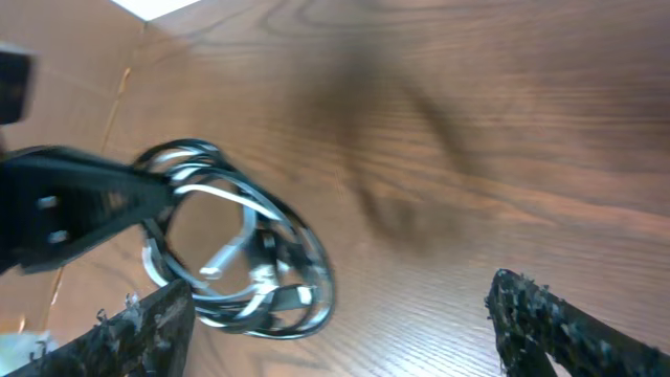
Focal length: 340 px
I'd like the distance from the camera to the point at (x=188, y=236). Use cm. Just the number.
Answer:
53.7
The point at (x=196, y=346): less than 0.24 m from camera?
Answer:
No.
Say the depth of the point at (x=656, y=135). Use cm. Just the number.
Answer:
23.4
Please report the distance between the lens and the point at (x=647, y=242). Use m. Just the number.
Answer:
0.224
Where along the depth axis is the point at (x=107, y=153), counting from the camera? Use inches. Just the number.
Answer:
32.5
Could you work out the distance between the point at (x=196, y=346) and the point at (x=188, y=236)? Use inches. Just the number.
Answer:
6.4
